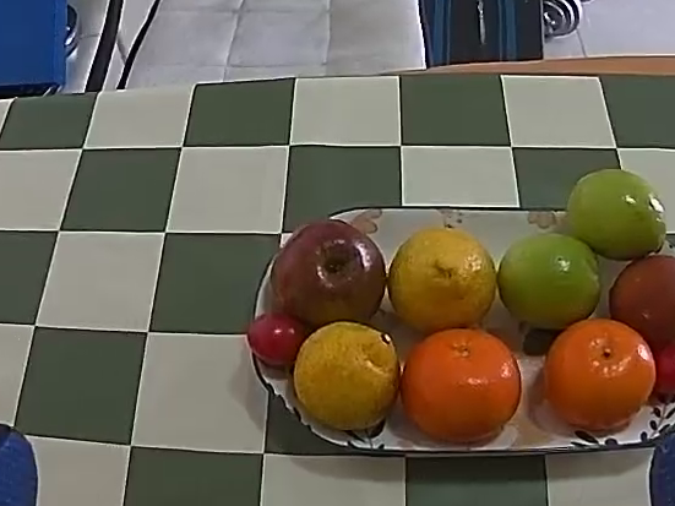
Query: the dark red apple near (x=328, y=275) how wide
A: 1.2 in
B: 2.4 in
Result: B
